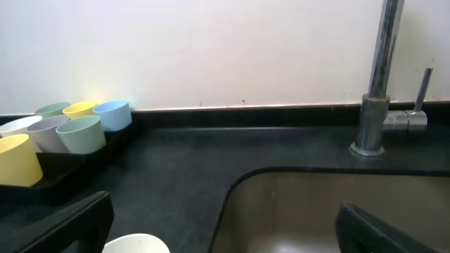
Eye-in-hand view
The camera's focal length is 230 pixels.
Robot self-check: advance 160 millimeters in gripper direction; still short of the yellow cup at (x=21, y=171)?
yes
Estimate how much forward motion is left before the fingertips come level with the white cup at (x=136, y=242).
47 millimeters
Does the white cup at (x=136, y=242) sit on the left-hand side of the gripper in this picture?
yes
Compute the up-down displacement of the white cup at (x=136, y=242) from the gripper's pointing axis in the tool frame.
91 millimeters down
Lateral shift needed to align the end effector with the shallow black square tray at (x=69, y=179)?
251 millimeters left
do i go right to grab the faucet at (x=366, y=146)?
yes
Estimate how much forward motion is left before the fingertips come level with the faucet at (x=366, y=146).
249 millimeters
